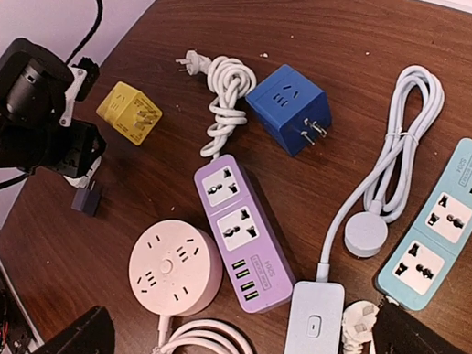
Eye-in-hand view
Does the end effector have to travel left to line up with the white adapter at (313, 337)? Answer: no
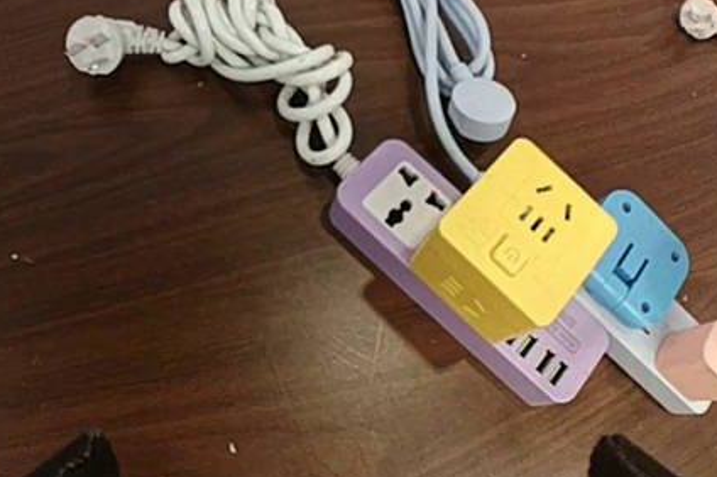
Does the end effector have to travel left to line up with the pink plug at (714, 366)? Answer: no
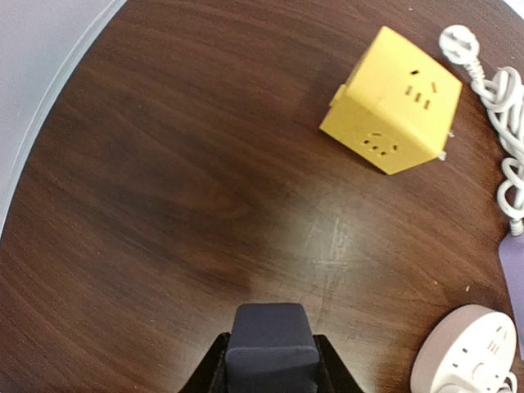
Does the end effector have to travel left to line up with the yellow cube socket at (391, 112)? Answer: no
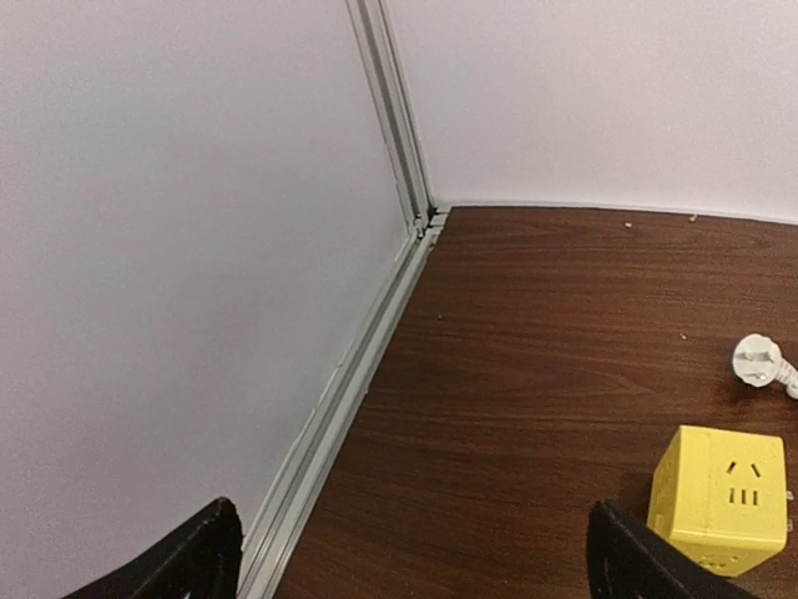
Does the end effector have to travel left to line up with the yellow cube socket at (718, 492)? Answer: no
